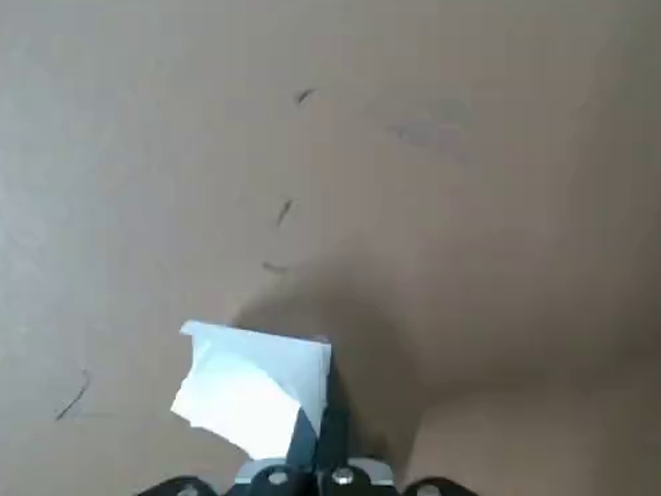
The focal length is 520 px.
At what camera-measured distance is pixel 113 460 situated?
0.179 m

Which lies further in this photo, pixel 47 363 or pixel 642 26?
pixel 47 363

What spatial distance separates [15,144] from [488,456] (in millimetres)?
185

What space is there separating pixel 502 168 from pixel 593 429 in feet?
0.309

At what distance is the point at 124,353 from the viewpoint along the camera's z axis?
17.4cm

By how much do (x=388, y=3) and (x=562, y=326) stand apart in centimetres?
11.7

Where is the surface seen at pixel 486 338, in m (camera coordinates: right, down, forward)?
(0.051, 0.030, 0.169)

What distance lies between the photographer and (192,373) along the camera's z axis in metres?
0.172

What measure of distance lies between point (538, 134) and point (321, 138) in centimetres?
6.9

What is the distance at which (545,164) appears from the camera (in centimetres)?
16.2

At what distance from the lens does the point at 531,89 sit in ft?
0.522

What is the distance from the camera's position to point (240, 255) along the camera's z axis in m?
0.169

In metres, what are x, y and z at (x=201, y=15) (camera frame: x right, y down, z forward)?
(-0.039, -0.071, 0.161)

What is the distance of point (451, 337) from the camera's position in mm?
169

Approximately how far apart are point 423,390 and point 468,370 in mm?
17

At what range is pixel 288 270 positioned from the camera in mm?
169

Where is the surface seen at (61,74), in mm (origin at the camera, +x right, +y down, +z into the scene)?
(-84, -54, 165)

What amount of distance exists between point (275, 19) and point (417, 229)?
0.258ft

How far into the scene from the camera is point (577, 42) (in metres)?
0.157
